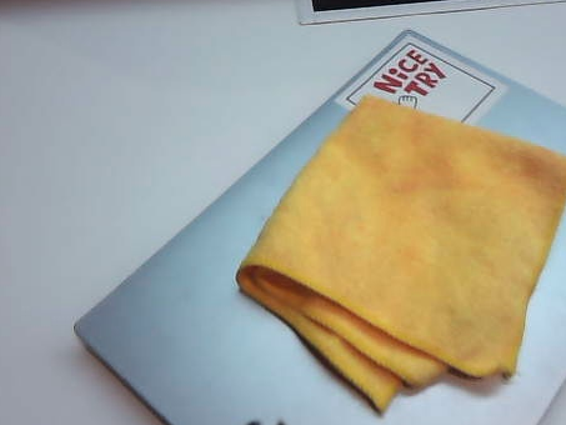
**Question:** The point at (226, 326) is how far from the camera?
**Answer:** Roughly 318 millimetres

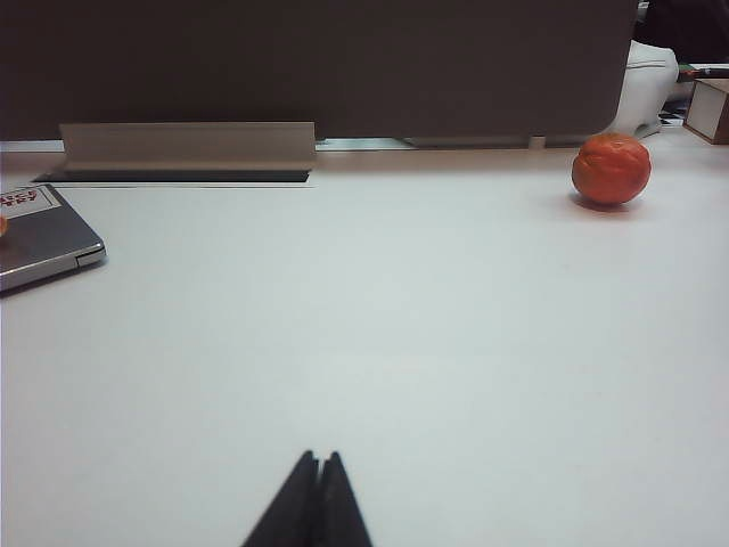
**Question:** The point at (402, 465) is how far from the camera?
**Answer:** Roughly 280 millimetres

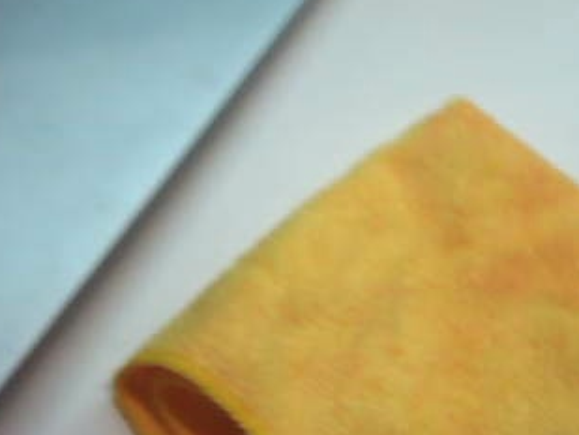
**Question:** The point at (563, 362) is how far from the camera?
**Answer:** Roughly 255 millimetres

